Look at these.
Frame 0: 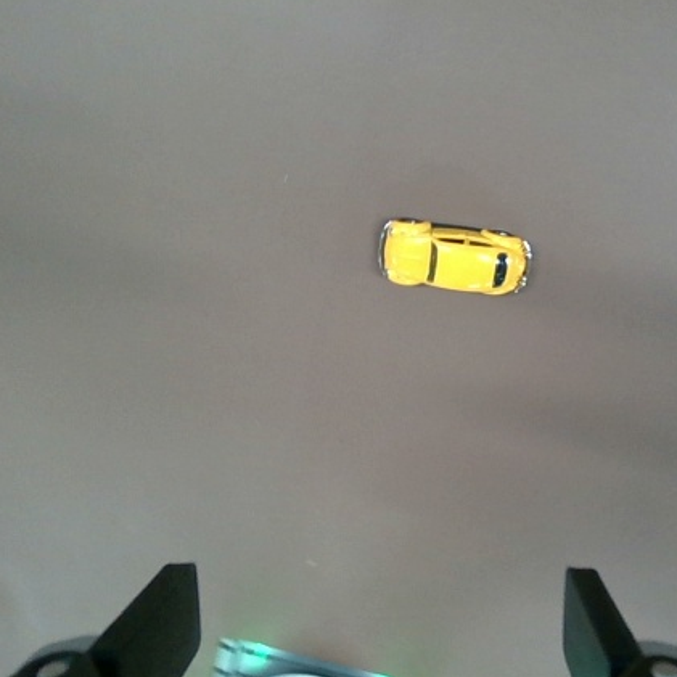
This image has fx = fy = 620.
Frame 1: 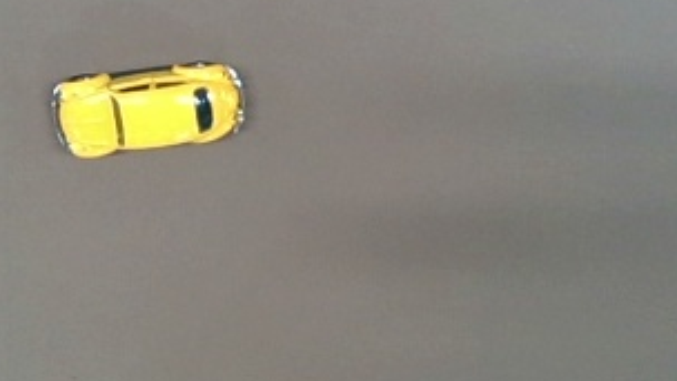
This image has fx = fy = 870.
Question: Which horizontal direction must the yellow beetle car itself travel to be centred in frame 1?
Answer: Right

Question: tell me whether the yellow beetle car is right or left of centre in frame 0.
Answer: Right

